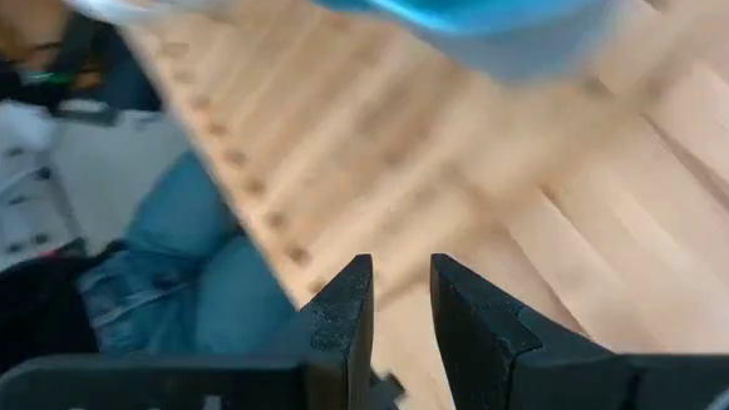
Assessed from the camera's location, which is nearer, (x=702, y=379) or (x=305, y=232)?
(x=702, y=379)

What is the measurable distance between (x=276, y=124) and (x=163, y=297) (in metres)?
0.502

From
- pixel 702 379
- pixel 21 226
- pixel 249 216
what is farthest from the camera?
pixel 21 226

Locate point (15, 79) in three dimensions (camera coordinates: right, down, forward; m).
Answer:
(-0.540, -0.194, 0.619)

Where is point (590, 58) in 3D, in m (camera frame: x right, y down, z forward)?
(0.181, -0.117, 0.317)

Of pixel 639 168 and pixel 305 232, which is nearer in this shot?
pixel 305 232

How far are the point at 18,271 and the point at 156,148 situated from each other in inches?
51.37

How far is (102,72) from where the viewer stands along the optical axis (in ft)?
3.126

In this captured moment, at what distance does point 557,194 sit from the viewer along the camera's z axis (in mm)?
333

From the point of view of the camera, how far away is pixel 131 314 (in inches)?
23.91

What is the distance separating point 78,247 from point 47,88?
183.1cm

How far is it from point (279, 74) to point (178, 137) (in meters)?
1.644

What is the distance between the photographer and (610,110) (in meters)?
0.313

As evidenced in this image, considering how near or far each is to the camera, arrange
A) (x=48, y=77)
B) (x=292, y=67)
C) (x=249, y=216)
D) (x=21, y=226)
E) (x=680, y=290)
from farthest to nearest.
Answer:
(x=21, y=226), (x=48, y=77), (x=680, y=290), (x=249, y=216), (x=292, y=67)

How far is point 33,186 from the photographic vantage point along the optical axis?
235.2 cm

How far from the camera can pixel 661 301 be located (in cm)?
30.2

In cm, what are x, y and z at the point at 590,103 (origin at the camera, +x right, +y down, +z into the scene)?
(18.1, -8.1, 31.9)

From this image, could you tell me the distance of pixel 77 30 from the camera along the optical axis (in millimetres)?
641

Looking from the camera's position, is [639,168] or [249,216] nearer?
[249,216]

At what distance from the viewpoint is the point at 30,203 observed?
2.371 meters

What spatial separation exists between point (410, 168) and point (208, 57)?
0.177 metres

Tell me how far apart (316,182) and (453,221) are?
0.284ft

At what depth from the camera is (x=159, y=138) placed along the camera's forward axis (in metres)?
1.774
